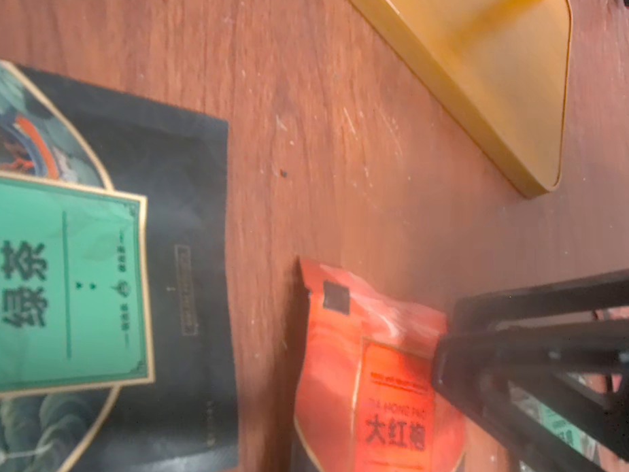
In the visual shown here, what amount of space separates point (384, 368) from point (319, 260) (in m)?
0.036

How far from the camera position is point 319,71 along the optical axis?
153 millimetres

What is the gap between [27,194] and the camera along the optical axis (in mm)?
90

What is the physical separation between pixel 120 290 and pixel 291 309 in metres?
0.045

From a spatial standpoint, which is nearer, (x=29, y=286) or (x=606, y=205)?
(x=29, y=286)

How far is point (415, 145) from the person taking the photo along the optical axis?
17.6cm

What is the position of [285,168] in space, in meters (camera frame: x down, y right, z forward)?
(-0.017, -0.008, 0.136)

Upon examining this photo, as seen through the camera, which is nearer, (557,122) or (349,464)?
(349,464)

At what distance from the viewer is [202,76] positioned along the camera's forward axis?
0.126 meters

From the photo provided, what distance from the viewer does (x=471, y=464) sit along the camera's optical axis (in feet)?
0.511

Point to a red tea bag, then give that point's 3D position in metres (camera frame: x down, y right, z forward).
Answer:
(385,438), at (0.056, 0.021, 0.127)

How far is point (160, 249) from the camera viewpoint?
10.5 centimetres

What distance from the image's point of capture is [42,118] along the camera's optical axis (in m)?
0.097

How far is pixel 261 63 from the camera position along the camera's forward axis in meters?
0.139

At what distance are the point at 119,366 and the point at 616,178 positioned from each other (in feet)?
1.095

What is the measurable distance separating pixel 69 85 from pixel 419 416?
12.2 centimetres

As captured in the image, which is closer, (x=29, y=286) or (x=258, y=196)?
(x=29, y=286)

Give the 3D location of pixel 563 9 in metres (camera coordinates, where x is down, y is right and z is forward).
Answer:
(-0.119, 0.143, 0.275)
